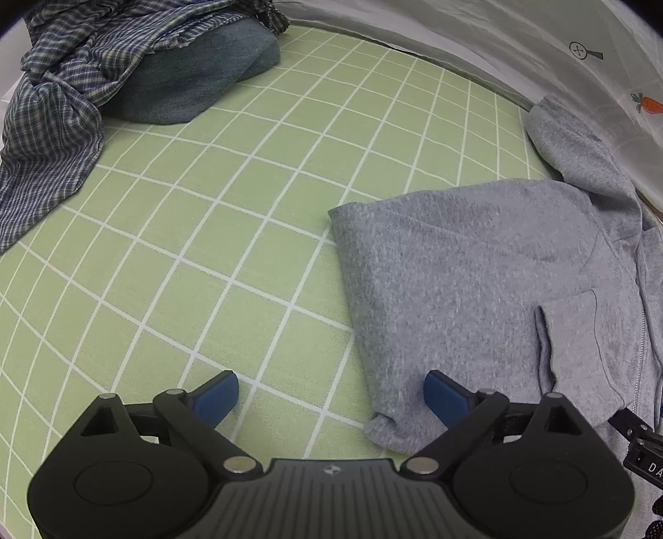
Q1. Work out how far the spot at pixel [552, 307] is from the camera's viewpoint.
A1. 17.6 centimeters

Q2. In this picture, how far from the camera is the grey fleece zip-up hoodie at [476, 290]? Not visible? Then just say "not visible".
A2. 17.7 centimeters

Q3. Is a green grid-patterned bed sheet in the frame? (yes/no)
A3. Yes

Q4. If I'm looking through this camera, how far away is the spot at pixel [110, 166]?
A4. 19.2 centimeters

